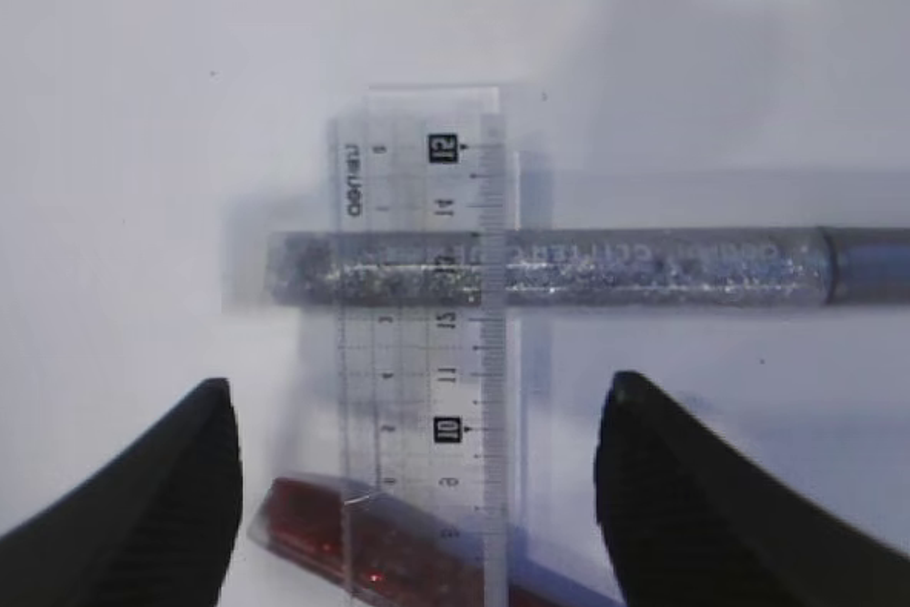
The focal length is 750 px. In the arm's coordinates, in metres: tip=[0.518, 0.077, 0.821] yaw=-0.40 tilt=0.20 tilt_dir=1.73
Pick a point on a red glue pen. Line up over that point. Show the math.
Red glue pen: at (405, 567)
Going straight down, the gripper lands at: (419, 358)
Error right in the picture ≈ -0.003 m
Error up in the picture ≈ -0.042 m
Picture right, in the arm's axes = (cos(yaw), sin(yaw)) = (cos(-0.40), sin(-0.40)) = (0.921, -0.389)
Picture up, in the arm's axes = (-sin(yaw), cos(yaw)) = (0.389, 0.921)
Move = error right × picture right + error up × picture up = -0.003 × (0.921, -0.389) + (-0.042) × (0.389, 0.921) = (-0.019, -0.038) m
New position = tip + move = (0.518, 0.077) + (-0.019, -0.038) = (0.499, 0.039) m
Distance to move = √((-0.019)² + (-0.038)²) = 0.042 m
Lined up to begin with (within 0.02 m)? 0.042 ≥ 0.02, so no
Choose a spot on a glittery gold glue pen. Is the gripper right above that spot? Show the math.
Glittery gold glue pen: at (541, 269)
Going straight down, the gripper lands at: (419, 358)
Error right in the picture ≈ 0.021 m
Error up in the picture ≈ 0.017 m
Picture right, in the arm's axes = (cos(yaw), sin(yaw)) = (cos(-0.40), sin(-0.40)) = (0.921, -0.389)
Picture up, in the arm's axes = (-sin(yaw), cos(yaw)) = (0.389, 0.921)
Move = error right × picture right + error up × picture up = 0.021 × (0.921, -0.389) + 0.017 × (0.389, 0.921) = (0.026, 0.007) m
New position = tip + move = (0.518, 0.077) + (0.026, 0.007) = (0.544, 0.084) m
Distance to move = √(0.026² + 0.007²) = 0.027 m
Lined up (within 0.02 m)? 0.027 ≥ 0.02, so no
